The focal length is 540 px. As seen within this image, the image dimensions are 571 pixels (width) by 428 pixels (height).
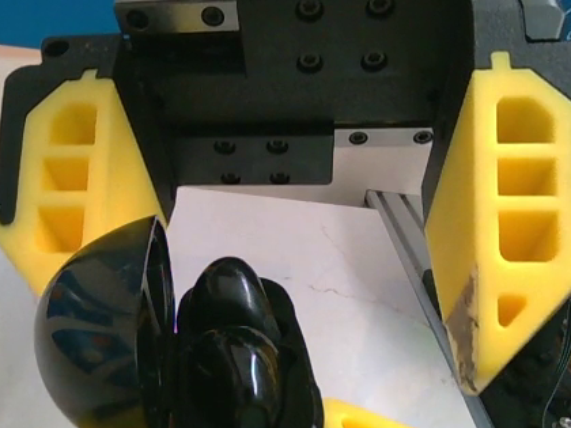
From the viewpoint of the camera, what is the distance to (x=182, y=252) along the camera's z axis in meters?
0.471

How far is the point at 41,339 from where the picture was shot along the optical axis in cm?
6.5

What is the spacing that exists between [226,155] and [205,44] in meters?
0.034

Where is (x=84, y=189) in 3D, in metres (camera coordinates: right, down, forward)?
(-0.045, -0.006, 0.118)

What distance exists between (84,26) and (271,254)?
13.73 inches

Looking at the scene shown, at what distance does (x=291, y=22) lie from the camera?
128 millimetres

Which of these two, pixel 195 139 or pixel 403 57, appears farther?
pixel 195 139

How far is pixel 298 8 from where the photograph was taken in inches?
4.93

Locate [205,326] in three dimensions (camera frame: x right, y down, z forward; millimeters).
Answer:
(-13, 18, 83)

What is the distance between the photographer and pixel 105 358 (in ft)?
0.195

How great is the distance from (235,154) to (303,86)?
3.1 cm

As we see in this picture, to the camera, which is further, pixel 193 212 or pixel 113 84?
pixel 193 212

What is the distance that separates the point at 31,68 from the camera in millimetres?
123

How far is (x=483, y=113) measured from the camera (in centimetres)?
11.0

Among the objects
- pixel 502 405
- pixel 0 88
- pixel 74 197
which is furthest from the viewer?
pixel 0 88

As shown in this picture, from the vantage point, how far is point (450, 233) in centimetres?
12.6

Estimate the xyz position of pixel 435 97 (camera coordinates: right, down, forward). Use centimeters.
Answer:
(4.0, -3.1, 14.6)

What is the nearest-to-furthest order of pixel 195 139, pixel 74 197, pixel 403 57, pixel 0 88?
pixel 74 197
pixel 403 57
pixel 195 139
pixel 0 88

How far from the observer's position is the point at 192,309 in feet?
0.280

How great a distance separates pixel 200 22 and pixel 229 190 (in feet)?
1.690

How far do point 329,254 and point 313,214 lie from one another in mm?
94

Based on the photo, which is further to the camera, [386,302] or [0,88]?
[0,88]

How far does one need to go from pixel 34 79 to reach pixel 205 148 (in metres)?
0.054
